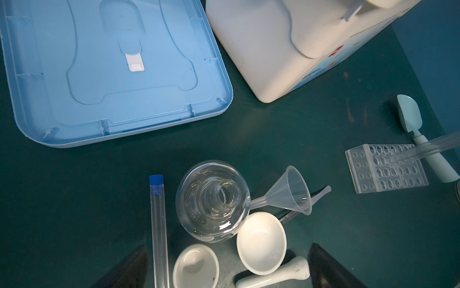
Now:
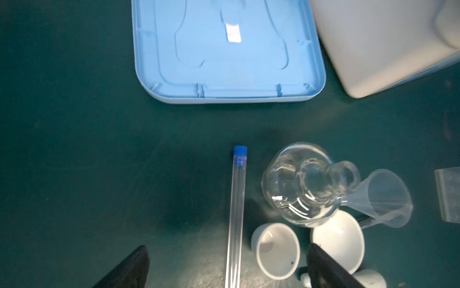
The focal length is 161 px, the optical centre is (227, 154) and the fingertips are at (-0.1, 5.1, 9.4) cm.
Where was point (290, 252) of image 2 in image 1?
[211, 269]
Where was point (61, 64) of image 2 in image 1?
out of view
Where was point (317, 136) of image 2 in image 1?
[236, 146]
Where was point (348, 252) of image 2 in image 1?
[273, 249]
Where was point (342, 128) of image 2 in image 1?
[259, 132]
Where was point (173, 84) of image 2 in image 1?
[72, 126]
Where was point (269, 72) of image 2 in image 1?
[178, 94]
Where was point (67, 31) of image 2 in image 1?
out of view
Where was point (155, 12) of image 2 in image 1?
[39, 53]
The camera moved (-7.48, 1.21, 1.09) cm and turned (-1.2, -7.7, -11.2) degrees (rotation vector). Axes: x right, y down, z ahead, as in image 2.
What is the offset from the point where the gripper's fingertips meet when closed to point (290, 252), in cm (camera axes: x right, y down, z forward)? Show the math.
Match in image 1: (211, 269)
Lens distortion: small
Corrected for the turn = (211, 269) rotated by (1.2, 7.7, 11.2) degrees = (212, 259)
Parallax in x = 212 − 290 = -78 px
Pixels from centre = 212 − 227 = -15 px
Depth = (focal length × move right − pixels from centre × move ahead) ÷ parallax = (161 × (-7.48) − (-15) × 1.09) ÷ (-78) = (-1204.28 − (-16.35)) ÷ (-78) = -1187.93 ÷ (-78) = 15.2 cm
Right of the camera ≈ 5.9 cm
Down from the camera ≈ 8.6 cm
Offset = (right, down, depth) − fingertips = (5.9, 8.6, 15.2) − (-0.1, 5.1, 9.4) = (6.0, 3.5, 5.8) cm
Would the fingertips close on that exact spot? no
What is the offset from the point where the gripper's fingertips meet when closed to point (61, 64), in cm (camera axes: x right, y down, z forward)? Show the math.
Match in image 1: out of view, so can't triangulate
Depth by eye ≈ 17.1 cm
Right of the camera ≈ -17.5 cm
Down from the camera ≈ -9.0 cm
Offset = (right, down, depth) − fingertips = (-17.5, -9.0, 17.1) − (-0.1, 5.1, 9.4) = (-17.4, -14.1, 7.7) cm
Would the fingertips close on that exact spot? no
